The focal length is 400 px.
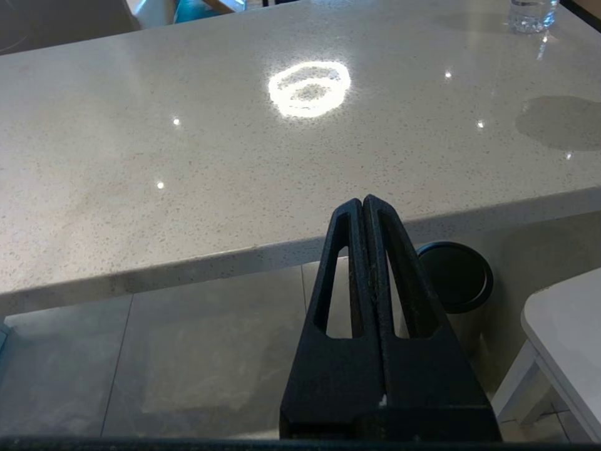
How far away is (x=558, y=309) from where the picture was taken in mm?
389

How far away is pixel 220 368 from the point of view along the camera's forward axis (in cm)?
115.1

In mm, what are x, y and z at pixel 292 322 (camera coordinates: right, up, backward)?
(-22, -291, -1204)

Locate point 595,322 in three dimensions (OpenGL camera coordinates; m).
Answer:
(0.293, -0.097, -0.373)

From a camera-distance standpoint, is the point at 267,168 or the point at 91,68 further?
the point at 91,68

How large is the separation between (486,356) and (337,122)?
2.688 feet

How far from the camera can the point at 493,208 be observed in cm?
36.8

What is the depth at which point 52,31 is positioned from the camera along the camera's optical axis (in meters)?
1.942

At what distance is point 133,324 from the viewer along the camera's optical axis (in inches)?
50.95

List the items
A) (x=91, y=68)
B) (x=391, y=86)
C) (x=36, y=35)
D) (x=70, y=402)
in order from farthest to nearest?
(x=36, y=35)
(x=70, y=402)
(x=91, y=68)
(x=391, y=86)

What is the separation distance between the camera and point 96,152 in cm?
51.8

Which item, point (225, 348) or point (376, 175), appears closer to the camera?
point (376, 175)

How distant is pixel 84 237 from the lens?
0.422 metres

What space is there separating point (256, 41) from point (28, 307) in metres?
0.495

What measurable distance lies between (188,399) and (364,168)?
3.096 ft

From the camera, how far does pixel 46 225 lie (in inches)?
17.43

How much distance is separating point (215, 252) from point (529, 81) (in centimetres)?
43.2
